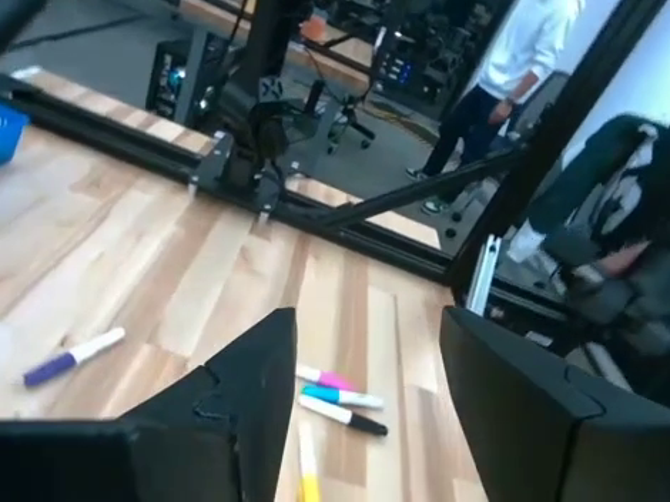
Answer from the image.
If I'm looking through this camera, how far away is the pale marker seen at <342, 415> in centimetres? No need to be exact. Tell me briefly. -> About 43 centimeters from the camera.
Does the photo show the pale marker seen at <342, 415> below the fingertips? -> Yes.
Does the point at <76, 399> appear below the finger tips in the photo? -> Yes.
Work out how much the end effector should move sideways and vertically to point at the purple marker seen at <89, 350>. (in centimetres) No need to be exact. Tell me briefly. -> Slide 21 centimeters left and 15 centimeters down.
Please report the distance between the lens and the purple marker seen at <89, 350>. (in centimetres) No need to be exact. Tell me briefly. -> About 38 centimeters.
